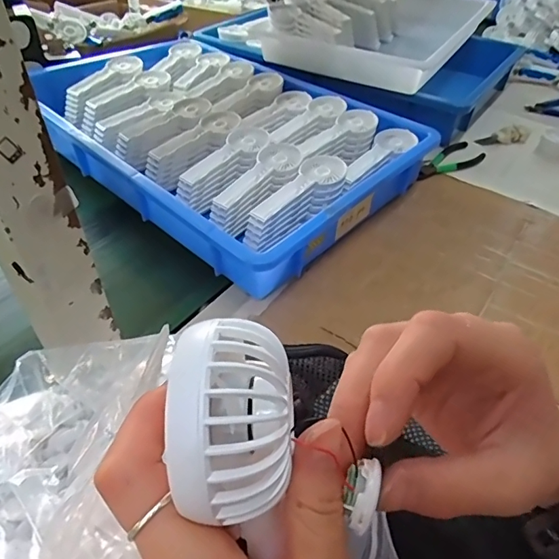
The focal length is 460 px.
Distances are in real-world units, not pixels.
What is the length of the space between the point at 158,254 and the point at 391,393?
0.553 meters

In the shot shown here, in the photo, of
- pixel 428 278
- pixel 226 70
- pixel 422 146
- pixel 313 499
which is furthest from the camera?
pixel 226 70

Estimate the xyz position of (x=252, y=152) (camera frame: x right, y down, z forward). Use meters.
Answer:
(-0.036, -0.165, 0.603)

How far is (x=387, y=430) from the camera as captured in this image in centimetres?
13.8

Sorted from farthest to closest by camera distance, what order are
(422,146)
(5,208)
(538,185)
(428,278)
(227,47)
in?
1. (227,47)
2. (538,185)
3. (422,146)
4. (428,278)
5. (5,208)

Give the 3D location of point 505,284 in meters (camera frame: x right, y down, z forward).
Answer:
(0.267, 0.006, 0.550)

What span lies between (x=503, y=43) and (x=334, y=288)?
0.756 m

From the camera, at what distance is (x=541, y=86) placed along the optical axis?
3.144 ft

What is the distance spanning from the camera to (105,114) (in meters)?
0.684

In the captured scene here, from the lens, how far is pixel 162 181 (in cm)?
61.0

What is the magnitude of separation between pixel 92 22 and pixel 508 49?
2.759 feet

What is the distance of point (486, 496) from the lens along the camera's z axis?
157 millimetres

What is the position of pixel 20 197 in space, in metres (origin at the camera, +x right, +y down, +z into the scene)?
(-0.132, -0.042, 0.236)

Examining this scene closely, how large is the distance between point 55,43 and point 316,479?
86.7 centimetres

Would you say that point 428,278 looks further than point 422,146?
No

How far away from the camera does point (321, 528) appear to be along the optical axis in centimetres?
13.5

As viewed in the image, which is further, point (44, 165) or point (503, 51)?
point (503, 51)

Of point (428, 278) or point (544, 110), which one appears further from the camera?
point (544, 110)

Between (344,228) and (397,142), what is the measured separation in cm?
16.2

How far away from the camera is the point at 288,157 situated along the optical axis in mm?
590

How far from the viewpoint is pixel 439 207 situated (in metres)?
0.632

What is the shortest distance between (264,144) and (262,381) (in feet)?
1.714

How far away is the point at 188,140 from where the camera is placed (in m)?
0.620
